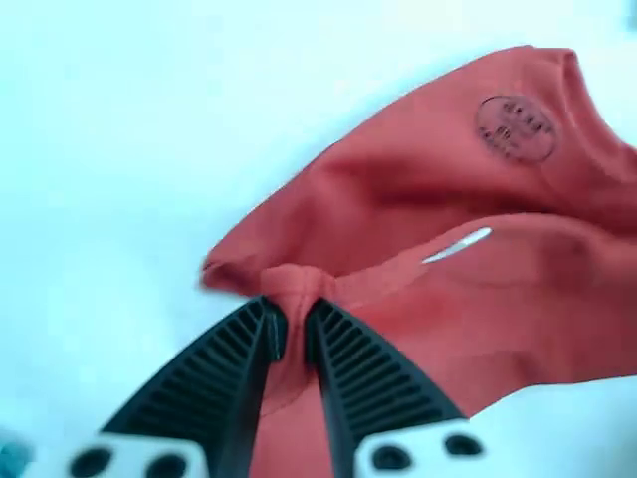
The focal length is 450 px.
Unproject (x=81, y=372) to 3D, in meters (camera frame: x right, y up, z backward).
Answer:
(-0.133, -0.075, -0.253)

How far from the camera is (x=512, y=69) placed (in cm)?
18.1

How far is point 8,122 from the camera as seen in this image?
21.7 cm

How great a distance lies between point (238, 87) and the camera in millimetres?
207

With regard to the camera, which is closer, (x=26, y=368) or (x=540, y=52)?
(x=540, y=52)

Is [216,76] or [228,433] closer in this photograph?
[228,433]

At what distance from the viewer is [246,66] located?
20.4 cm

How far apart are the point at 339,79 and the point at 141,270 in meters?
0.14

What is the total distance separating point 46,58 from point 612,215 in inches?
10.20

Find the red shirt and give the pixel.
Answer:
[448, 249]

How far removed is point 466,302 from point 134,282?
167 mm

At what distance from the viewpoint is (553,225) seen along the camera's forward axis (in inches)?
7.40

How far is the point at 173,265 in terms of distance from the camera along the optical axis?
0.763ft

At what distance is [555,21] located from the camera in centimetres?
19.2

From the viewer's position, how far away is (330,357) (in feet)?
0.34

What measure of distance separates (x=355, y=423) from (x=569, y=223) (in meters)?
0.15

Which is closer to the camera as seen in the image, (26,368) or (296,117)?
(296,117)

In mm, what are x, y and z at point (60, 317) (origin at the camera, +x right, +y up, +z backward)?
(-139, -42, -244)
